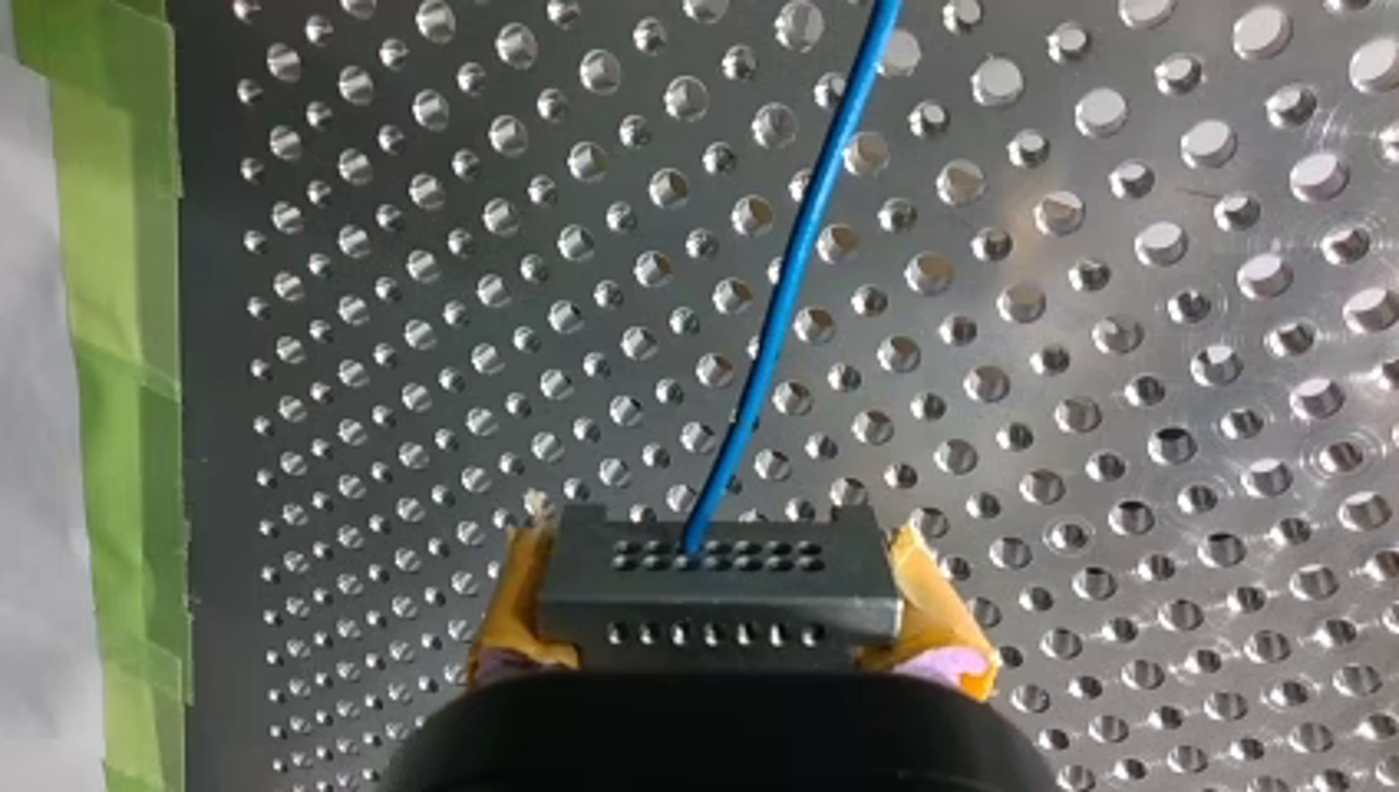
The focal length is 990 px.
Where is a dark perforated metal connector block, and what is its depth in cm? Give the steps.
Pixel: (773, 602)
Edges: (542, 587), (895, 587)
Span in the image = 895 − 542 = 353 px
Real span ≈ 4.1 cm
Depth = focal length × real span / span in the image = 990 × 4.1 / 353 = 11.5 cm
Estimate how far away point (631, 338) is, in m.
0.246
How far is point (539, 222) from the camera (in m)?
0.236
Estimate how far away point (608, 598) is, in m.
0.114
